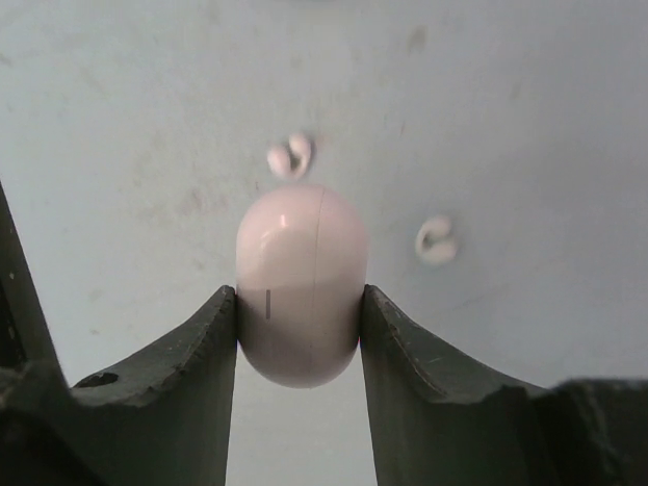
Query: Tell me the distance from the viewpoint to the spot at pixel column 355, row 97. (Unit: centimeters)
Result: ~27.8 cm
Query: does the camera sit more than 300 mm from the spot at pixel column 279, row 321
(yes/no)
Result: no
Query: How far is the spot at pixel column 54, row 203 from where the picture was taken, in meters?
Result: ~0.258 m
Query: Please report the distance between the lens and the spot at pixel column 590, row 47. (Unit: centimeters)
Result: ~29.6 cm
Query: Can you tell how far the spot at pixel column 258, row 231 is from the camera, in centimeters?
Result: ~12.4 cm
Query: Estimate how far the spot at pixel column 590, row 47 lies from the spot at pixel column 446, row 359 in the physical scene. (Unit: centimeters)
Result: ~29.7 cm
